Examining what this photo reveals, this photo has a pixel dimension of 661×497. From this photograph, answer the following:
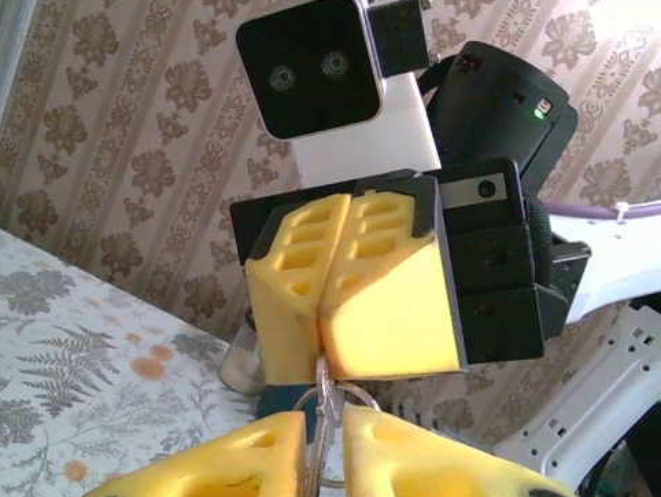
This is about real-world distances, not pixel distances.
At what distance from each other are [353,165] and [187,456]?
5.22 inches

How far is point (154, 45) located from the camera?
2.329 ft

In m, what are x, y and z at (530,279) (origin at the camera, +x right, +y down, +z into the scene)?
(0.066, 0.010, 0.178)

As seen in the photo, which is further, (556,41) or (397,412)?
(397,412)

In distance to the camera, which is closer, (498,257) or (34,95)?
(498,257)

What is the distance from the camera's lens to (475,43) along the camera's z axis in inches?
9.85

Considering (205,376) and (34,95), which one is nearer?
(205,376)

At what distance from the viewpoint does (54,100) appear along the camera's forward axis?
29.15 inches

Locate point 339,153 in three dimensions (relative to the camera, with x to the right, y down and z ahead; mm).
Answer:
(3, -34, 188)

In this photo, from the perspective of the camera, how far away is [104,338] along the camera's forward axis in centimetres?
63.6

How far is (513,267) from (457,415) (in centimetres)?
70.6

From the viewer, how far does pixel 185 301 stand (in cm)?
80.8

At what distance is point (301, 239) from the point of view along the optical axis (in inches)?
5.83

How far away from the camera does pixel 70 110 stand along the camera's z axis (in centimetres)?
74.3

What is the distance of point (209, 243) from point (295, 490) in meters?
0.73

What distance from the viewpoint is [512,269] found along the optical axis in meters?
0.18

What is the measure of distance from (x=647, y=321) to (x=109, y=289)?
0.64 metres
